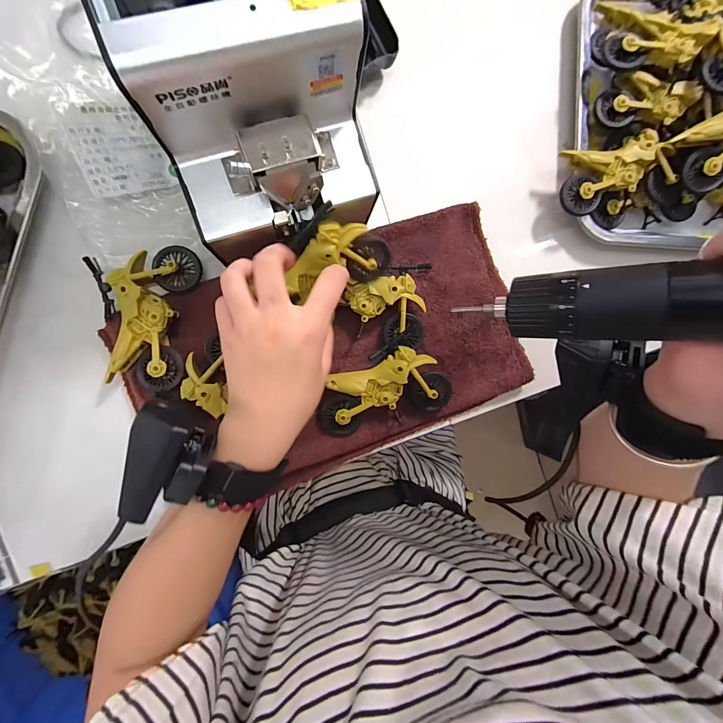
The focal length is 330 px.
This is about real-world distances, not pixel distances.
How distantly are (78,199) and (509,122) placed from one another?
1.420 feet

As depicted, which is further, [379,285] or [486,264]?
[486,264]

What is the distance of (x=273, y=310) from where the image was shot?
0.713 feet

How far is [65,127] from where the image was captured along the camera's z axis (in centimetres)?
25.3

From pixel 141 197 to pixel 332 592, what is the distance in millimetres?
356

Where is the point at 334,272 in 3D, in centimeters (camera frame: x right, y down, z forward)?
(-1.8, -6.2, 22.9)

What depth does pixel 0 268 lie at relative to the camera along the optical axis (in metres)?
0.256

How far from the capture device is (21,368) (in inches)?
11.02

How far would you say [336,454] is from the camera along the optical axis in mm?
307

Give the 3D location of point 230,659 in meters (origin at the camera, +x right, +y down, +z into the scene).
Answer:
(-0.094, 0.214, 0.238)

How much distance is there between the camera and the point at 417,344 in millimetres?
304

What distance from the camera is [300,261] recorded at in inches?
9.95

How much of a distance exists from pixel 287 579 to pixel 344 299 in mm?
278

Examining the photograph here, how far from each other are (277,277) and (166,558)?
0.705 feet

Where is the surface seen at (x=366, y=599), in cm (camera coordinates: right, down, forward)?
(0.4, 17.2, 23.9)

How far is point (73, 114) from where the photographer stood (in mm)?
254

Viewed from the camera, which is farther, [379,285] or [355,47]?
[379,285]

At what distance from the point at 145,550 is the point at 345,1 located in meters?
0.358

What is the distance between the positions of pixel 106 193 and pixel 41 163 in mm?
44

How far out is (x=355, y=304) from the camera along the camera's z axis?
292mm

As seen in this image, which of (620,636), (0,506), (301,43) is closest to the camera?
(301,43)

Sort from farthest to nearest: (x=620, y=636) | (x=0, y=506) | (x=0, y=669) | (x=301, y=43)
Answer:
1. (x=0, y=669)
2. (x=0, y=506)
3. (x=620, y=636)
4. (x=301, y=43)

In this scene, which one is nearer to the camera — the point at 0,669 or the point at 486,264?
the point at 486,264
